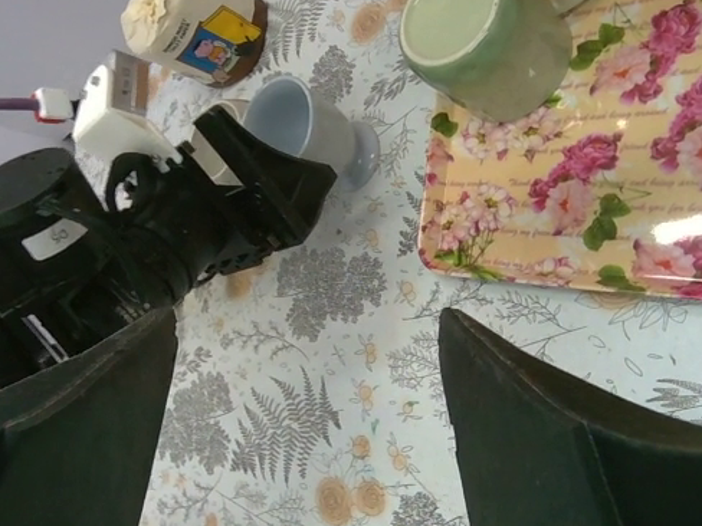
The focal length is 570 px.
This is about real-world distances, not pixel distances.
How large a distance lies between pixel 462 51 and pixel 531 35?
1.81 inches

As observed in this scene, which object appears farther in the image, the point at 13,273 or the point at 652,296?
the point at 652,296

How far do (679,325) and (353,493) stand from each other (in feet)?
0.902

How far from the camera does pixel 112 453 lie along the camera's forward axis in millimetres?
102

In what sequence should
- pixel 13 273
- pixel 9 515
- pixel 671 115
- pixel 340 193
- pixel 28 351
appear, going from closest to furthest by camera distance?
pixel 9 515 → pixel 13 273 → pixel 28 351 → pixel 671 115 → pixel 340 193

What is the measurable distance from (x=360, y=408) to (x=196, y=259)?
0.209m

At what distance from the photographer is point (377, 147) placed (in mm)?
494

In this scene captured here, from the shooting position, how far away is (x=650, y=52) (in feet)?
1.170

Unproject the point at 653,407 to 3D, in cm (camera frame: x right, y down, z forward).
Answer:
(17.5, 8.4, 34.0)

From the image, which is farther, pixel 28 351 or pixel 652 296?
pixel 652 296

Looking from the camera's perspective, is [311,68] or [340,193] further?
[311,68]

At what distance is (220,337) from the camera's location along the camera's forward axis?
0.603 m

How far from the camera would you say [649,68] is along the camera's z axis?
35.6 cm

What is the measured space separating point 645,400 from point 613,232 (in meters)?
0.102

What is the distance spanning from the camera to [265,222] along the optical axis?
0.357 meters

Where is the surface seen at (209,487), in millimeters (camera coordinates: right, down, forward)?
(-149, 236, 585)

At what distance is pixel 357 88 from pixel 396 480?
339 mm

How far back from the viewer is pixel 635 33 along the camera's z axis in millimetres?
364

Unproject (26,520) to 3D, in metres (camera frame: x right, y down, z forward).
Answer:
(-0.043, 0.034, 0.071)

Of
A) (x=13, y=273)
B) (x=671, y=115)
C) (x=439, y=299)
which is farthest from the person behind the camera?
(x=439, y=299)

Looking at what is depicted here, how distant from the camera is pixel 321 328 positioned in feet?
1.676

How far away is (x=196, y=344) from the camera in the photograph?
0.628 meters

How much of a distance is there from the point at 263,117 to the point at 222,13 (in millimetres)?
175
